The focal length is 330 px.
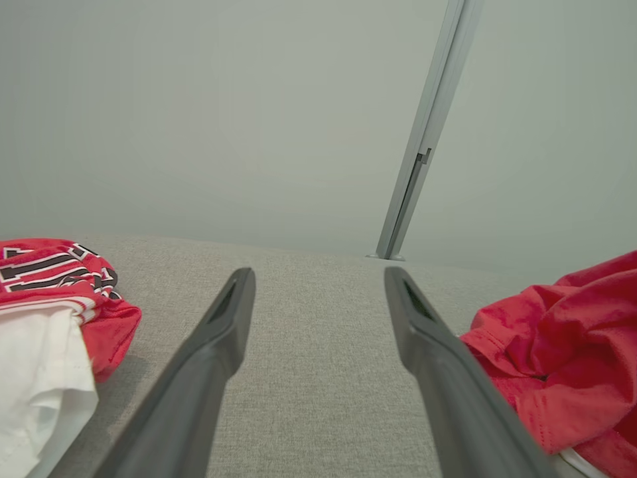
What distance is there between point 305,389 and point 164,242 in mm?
276

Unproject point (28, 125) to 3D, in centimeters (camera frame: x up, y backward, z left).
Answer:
(20.5, -58.6, 52.4)

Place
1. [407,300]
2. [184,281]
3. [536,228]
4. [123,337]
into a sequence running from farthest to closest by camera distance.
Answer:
[536,228]
[184,281]
[123,337]
[407,300]

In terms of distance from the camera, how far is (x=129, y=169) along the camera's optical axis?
64.3cm

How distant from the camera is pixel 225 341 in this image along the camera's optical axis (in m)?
0.079

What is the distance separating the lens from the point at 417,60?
2.089ft

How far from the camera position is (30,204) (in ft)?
2.102

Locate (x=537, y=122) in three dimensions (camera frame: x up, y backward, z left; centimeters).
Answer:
(26.2, -71.5, -49.1)

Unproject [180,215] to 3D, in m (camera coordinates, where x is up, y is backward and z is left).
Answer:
(0.049, -0.694, 0.291)

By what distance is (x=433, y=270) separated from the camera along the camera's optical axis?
1.557 feet

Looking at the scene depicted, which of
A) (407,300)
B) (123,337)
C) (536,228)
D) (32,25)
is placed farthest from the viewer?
(536,228)

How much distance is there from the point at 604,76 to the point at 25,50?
3.692 feet

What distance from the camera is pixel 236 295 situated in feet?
0.301

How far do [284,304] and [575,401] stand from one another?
0.244 metres

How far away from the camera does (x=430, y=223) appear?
79.6cm

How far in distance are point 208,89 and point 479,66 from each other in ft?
1.761

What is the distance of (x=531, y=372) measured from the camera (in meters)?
0.256

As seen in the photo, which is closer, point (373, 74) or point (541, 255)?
point (373, 74)

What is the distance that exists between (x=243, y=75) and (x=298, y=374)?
554 millimetres

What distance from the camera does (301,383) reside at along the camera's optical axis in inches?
9.38

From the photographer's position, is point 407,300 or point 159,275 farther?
point 159,275

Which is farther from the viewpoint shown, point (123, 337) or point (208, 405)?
point (123, 337)

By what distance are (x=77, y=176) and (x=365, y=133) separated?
575mm
